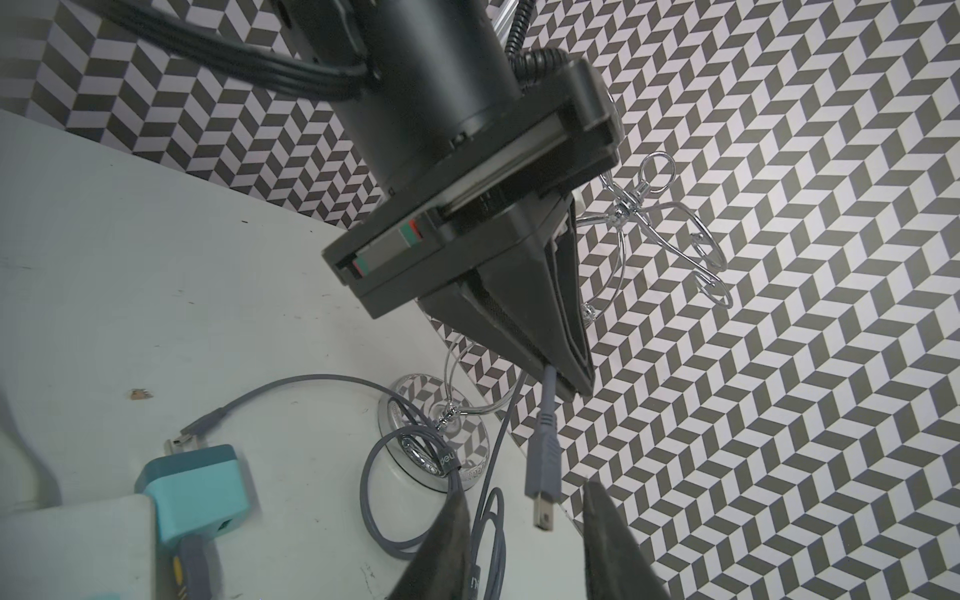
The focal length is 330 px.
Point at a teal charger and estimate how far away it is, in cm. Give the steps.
Location: (191, 482)
Edge pixels: (179, 453), (204, 537)
Size in pixels = √((204 - 179)² + (537 - 453)²) = 88 px
Physical size ≈ 5.0 cm
Depth = focal length · physical size / size in pixels = 330 · 5.0 / 88 = 18.8 cm
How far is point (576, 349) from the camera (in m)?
0.137
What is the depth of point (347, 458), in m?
0.318
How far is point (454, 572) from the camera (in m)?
0.063
